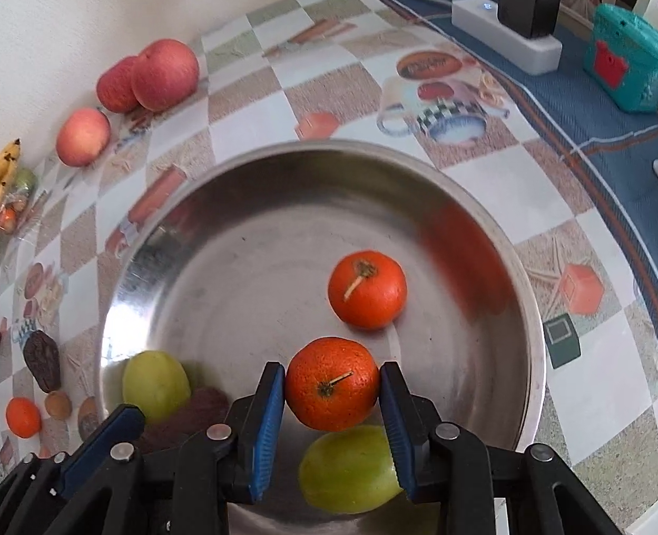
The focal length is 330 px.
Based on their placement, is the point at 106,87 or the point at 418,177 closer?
the point at 418,177

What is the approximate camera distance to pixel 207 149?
0.738 feet

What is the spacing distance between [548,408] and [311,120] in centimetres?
22.9

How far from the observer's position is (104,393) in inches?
5.68

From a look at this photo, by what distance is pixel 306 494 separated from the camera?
108 mm

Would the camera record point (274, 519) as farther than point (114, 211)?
No

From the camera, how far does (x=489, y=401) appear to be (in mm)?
120

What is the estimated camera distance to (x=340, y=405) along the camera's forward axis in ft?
0.348

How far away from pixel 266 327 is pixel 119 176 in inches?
8.60

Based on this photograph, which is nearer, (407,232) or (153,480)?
(153,480)

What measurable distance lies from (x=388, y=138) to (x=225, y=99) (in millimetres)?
152

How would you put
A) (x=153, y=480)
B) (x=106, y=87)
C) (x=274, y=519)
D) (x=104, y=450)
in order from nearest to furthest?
1. (x=153, y=480)
2. (x=104, y=450)
3. (x=274, y=519)
4. (x=106, y=87)

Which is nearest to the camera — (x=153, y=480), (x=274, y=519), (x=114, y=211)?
(x=153, y=480)

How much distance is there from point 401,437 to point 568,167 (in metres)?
0.193

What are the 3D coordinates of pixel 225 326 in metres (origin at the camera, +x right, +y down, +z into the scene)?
(-0.059, 0.033, 0.176)

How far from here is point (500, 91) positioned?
18.7 cm

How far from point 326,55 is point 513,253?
228 millimetres

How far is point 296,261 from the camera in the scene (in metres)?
0.181

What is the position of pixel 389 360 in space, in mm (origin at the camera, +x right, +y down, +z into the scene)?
(29, 44, 150)

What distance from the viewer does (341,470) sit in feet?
0.346

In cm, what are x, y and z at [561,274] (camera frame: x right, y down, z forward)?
(12.5, 0.2, 14.1)

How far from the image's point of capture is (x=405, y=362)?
0.147m

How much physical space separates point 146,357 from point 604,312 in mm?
247
